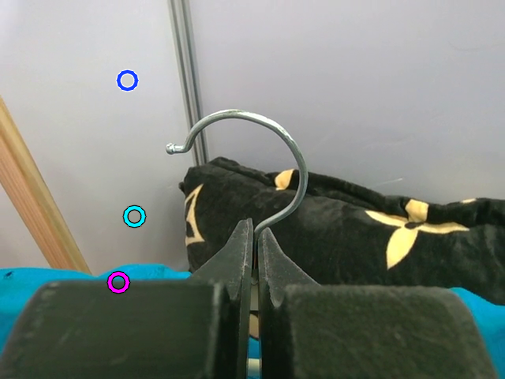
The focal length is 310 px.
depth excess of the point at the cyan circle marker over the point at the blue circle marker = 10.0 cm
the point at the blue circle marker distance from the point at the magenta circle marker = 63.2 cm
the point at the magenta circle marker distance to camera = 3.4 cm
